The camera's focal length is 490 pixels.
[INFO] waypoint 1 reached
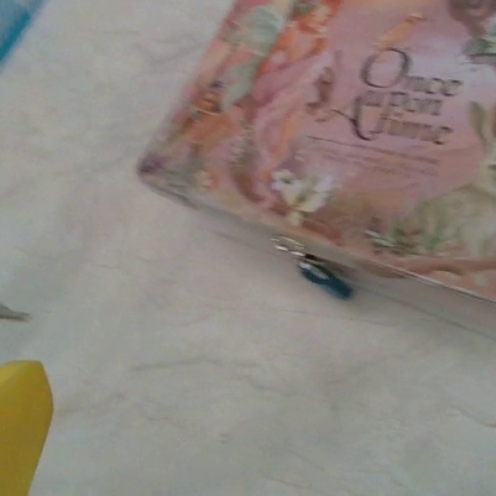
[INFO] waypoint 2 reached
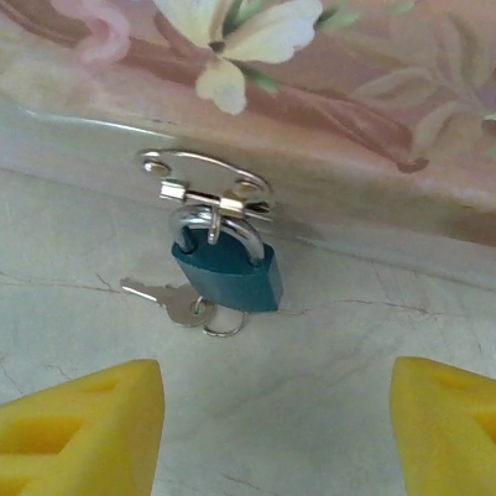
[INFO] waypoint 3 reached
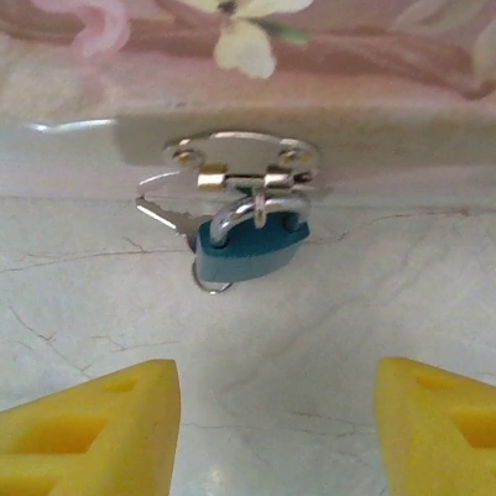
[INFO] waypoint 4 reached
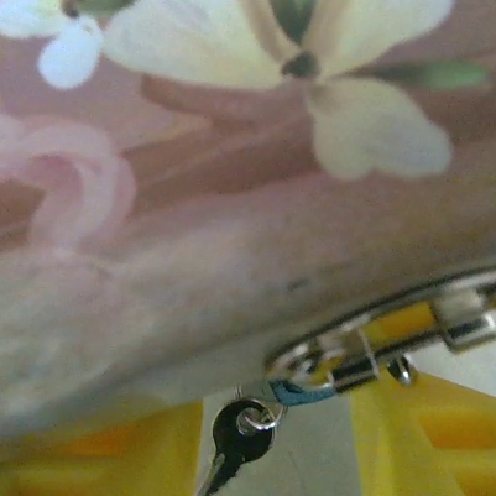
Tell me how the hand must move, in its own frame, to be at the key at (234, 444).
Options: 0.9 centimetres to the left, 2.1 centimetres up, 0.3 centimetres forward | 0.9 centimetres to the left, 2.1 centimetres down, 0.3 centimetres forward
0.9 centimetres to the left, 2.1 centimetres down, 0.3 centimetres forward

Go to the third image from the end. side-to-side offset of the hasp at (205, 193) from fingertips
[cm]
1.3 centimetres to the left.

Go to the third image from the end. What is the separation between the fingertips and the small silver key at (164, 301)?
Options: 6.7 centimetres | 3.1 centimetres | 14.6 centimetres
6.7 centimetres

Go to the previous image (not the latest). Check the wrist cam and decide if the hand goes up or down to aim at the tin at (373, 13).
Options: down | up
up

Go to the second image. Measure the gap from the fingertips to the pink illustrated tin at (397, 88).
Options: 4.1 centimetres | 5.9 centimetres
5.9 centimetres

